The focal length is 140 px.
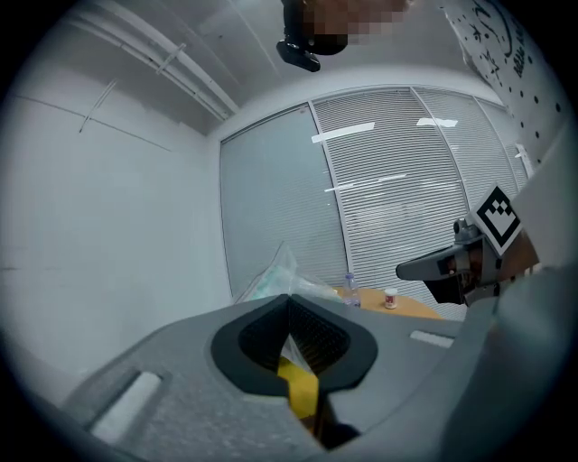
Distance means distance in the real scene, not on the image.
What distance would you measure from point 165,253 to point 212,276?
0.519 meters

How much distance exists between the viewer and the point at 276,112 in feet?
3.856

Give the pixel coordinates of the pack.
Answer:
(276, 276)

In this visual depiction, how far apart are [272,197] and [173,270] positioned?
42.72 inches

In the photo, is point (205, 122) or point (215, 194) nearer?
point (215, 194)

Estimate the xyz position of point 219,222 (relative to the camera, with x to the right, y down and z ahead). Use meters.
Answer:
(-0.708, -0.075, 1.305)

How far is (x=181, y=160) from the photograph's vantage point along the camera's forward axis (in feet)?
3.883

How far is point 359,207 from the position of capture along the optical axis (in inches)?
36.09

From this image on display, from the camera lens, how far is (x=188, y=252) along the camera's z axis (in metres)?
1.116

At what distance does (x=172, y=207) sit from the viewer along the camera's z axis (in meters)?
1.046

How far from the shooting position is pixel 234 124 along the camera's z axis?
1385 millimetres

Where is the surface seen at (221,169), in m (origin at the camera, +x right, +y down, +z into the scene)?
(-0.757, -0.693, 1.388)

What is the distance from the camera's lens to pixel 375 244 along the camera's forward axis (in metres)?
0.868

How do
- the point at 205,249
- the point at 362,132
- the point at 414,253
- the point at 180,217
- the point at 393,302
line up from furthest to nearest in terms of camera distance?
the point at 205,249
the point at 180,217
the point at 362,132
the point at 414,253
the point at 393,302

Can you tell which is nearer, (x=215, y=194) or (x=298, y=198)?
(x=298, y=198)

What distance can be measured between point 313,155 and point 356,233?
718 millimetres

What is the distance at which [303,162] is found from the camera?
42.35 inches

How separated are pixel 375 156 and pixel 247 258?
137.9 centimetres
